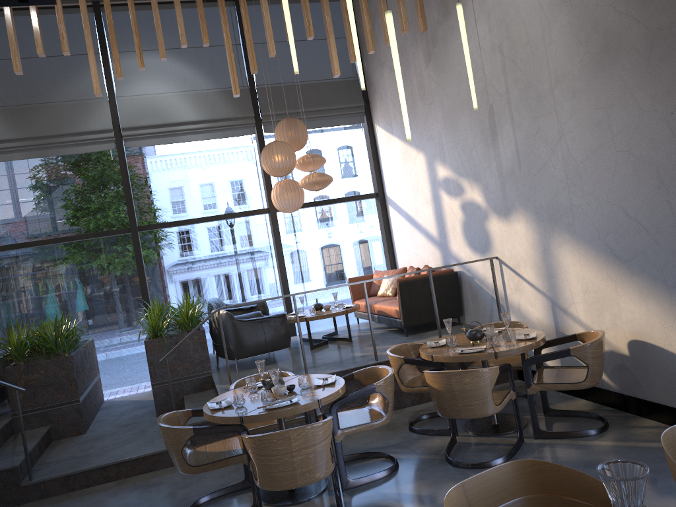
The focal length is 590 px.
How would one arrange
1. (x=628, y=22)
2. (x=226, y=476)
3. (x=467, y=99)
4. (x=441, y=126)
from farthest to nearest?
(x=441, y=126), (x=467, y=99), (x=226, y=476), (x=628, y=22)

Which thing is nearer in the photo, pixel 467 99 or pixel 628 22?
pixel 628 22

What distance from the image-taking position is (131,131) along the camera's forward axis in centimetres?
856

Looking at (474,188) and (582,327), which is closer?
(582,327)

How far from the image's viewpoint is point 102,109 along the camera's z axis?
334 inches

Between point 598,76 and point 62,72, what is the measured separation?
716 centimetres

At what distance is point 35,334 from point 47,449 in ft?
4.22

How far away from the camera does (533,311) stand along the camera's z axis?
19.9 ft

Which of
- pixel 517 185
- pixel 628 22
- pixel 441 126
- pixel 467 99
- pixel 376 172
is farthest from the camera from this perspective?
pixel 376 172

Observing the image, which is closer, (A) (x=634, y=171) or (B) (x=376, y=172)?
(A) (x=634, y=171)

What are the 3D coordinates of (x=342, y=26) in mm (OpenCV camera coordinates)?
(81, -3706, 9539)

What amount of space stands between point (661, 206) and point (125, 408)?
256 inches

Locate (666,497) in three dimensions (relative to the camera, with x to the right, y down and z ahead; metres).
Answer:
(1.95, 1.45, 3.47)

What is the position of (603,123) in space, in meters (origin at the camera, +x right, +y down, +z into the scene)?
(2.14, -1.05, 4.72)

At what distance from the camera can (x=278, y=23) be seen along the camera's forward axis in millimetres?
9251

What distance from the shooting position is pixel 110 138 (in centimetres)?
850

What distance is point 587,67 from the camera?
4.78 m

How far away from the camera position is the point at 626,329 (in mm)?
4846

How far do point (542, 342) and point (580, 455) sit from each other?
96 centimetres

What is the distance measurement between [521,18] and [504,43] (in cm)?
34

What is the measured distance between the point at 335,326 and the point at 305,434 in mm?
5022

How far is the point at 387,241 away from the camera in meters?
9.58

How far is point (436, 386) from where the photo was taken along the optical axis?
4364mm
